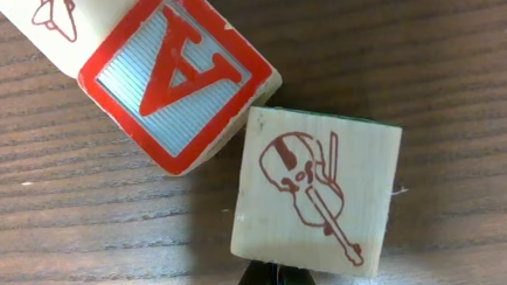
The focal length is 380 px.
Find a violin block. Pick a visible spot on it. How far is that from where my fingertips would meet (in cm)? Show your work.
Where the fingertips would meet: pixel (269, 280), depth ≈ 9.5 cm
Violin block: pixel (318, 158), depth ≈ 7.3 cm
Forward = object depth - fingertip depth = 7.3 - 9.5 = -2.2 cm
Right of the fingertips ≈ 0.9 cm
Down from the fingertips ≈ -3.2 cm
Total distance = sqrt(forward^2 + right^2 + down^2) = sqrt((-2.2)^2 + 0.9^2 + (-3.2)^2) = 4.0 cm
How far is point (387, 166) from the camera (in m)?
0.072
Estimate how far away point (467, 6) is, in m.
0.096
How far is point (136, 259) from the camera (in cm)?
11.0
